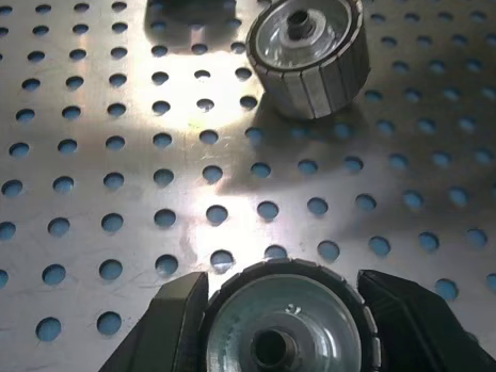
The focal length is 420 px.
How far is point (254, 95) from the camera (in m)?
0.150
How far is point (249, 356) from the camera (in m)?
0.086
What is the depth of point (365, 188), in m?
0.131
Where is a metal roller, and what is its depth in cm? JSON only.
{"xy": [308, 57], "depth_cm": 12.6}
